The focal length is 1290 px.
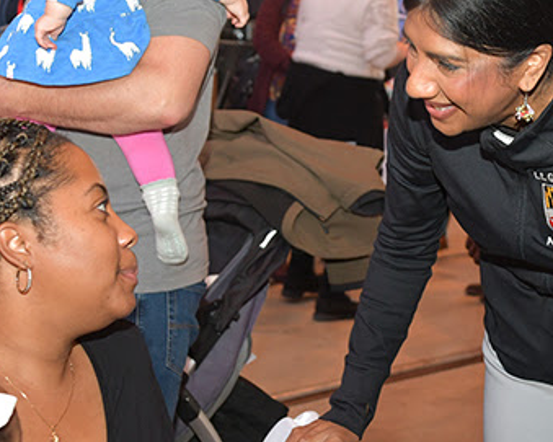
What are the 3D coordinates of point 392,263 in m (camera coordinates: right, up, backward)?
(0.19, -0.07, -2.09)

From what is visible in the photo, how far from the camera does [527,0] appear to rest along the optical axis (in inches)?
64.5

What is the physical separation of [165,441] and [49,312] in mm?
255

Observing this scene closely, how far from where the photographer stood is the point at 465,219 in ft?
6.46

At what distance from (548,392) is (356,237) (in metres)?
1.30

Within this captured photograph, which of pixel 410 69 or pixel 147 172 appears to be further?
pixel 147 172

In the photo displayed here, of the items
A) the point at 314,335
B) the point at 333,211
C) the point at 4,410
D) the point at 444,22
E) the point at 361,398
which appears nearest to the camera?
the point at 4,410

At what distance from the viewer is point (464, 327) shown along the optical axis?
548 cm

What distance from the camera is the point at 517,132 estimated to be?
1.77 metres

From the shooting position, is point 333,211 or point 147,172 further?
point 333,211

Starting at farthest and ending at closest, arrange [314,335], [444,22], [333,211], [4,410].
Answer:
[314,335] > [333,211] > [444,22] > [4,410]

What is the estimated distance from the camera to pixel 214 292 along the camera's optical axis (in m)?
3.18

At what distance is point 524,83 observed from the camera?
5.55 feet

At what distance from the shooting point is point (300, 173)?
10.8 feet

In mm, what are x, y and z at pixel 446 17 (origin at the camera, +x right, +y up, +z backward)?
(216, 259, -1647)

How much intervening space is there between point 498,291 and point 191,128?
2.05 ft

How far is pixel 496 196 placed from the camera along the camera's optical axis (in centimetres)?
187

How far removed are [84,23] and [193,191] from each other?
0.35 meters

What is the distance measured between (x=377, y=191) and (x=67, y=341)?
1.79 meters

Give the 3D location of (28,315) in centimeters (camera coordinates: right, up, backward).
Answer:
(-31, -12, -163)

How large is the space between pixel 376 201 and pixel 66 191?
5.91 feet

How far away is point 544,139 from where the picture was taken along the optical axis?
1.75 meters
